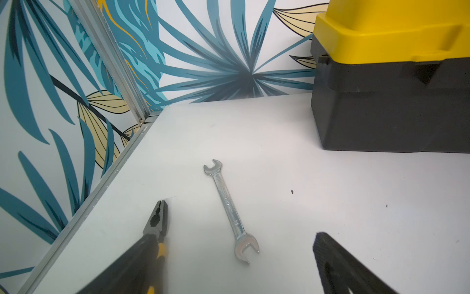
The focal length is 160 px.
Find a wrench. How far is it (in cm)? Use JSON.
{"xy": [245, 239], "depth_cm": 18.3}
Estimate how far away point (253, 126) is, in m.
0.339
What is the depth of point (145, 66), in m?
0.405
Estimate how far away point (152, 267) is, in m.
0.091
